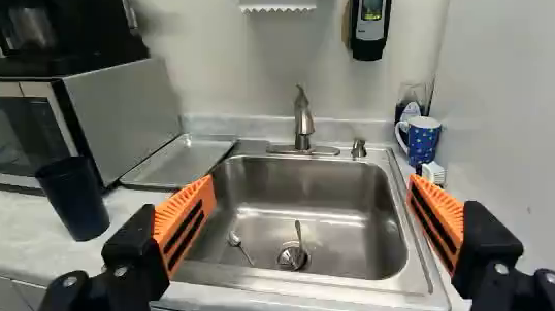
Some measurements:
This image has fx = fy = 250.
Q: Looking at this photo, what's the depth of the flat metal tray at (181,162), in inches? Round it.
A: 32
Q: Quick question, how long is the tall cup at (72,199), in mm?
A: 182
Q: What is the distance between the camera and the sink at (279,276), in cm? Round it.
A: 45
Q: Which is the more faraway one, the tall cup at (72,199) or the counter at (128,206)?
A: counter
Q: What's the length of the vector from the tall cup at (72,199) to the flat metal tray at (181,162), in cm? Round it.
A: 34
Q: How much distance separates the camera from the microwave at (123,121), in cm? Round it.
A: 69
